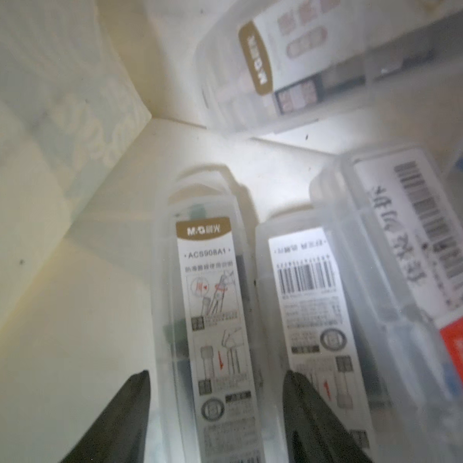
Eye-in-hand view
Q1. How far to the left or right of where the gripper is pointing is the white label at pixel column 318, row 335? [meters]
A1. 0.039 m right.

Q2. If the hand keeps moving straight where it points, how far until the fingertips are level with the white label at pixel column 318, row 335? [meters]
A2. 0.010 m.

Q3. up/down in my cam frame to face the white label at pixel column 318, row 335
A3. Up.

